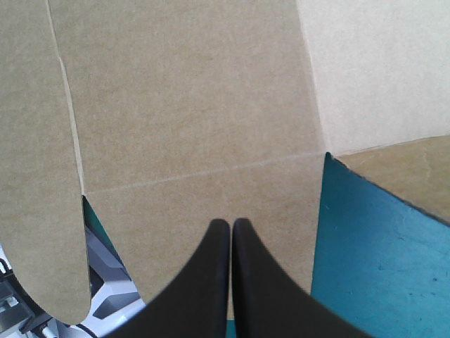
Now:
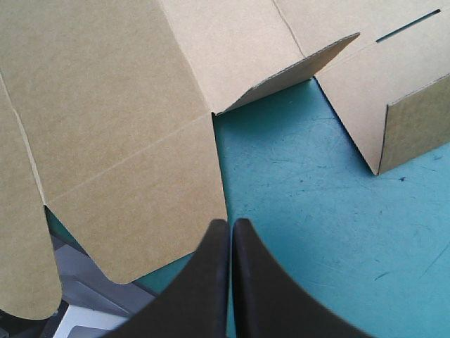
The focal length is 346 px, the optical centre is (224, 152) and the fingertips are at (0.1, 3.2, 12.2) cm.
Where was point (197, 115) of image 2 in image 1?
[302, 150]
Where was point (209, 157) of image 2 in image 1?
[304, 213]
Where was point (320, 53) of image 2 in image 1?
out of view
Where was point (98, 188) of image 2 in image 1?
[147, 198]
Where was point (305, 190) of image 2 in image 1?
[436, 294]
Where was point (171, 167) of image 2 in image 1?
[246, 208]
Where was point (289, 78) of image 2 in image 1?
out of view
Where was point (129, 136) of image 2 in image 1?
[196, 145]
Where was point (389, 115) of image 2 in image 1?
out of view
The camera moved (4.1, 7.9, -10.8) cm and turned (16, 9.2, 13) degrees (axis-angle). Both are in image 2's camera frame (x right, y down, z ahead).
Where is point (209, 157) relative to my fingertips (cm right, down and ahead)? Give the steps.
In image 1: (304, 213)
Lens distortion: small
With the camera's turn undone = (304, 213) rotated by (-16, -9.2, -13) degrees = (275, 301)
Disparity in y = 301 - 157 = 144 px
Pixels from centre = 301 - 152 = 149 px
Depth = (focal length * move down - pixels from centre * move ahead) / disparity = (346 * 7.9 - 149 * (-10.8)) / 144 = (2733.4 - (-1609.2)) / 144 = 4342.6 / 144 = 30.2 cm
Right of the camera = (x - centre x) * depth / focal length = (209 - 224) * 30.2 / 346 = -1.3 cm
Down from the camera = (y - centre y) * depth / focal length = (157 - 152) * 30.2 / 346 = 0.4 cm
Offset = (right, down, depth) - fingertips = (-1.3, 0.4, 30.2) - (0.1, 3.2, 12.2) = (-1.4, -2.8, 18.0) cm
If I closed now, would that point be between the fingertips? no
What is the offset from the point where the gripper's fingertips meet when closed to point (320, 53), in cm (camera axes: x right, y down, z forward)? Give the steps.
In image 1: out of view, so can't triangulate
Depth by eye: about 23.2 cm
Right of the camera = (x - centre x) * depth / focal length = (320 - 224) * 23.2 / 346 = 6.4 cm
Down from the camera = (y - centre y) * depth / focal length = (53 - 152) * 23.2 / 346 = -6.6 cm
Offset = (right, down, depth) - fingertips = (6.4, -6.6, 23.2) - (0.1, 3.2, 12.2) = (6.3, -9.8, 11.0) cm
If I closed now, would that point be between the fingertips? no
